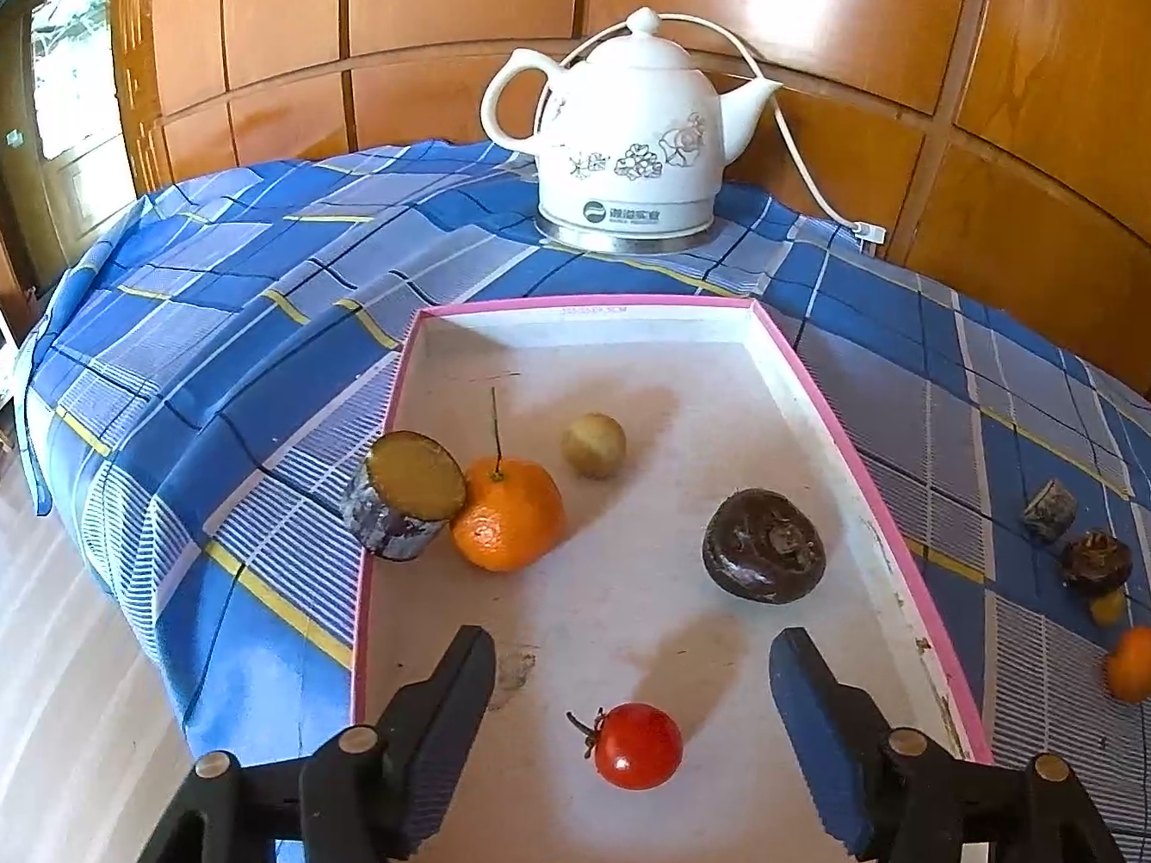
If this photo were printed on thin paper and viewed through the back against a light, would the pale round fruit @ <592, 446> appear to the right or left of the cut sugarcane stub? left
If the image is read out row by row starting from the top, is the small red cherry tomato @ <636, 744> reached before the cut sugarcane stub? no
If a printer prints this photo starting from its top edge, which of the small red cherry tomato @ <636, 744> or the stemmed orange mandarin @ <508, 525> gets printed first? the stemmed orange mandarin
